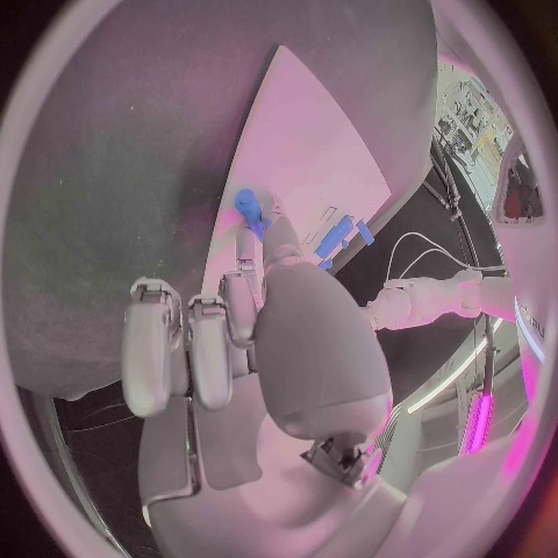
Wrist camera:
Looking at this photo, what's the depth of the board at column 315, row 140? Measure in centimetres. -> The camera is 9.4 cm from the board at column 315, row 140.
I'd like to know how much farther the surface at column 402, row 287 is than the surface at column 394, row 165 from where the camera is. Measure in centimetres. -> My estimate is 15.0 cm.
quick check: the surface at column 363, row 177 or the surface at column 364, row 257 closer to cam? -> It's the surface at column 363, row 177.
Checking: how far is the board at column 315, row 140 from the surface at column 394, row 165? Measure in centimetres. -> roughly 21.2 cm
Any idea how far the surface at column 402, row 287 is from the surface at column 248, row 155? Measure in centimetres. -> Close to 45.5 cm.
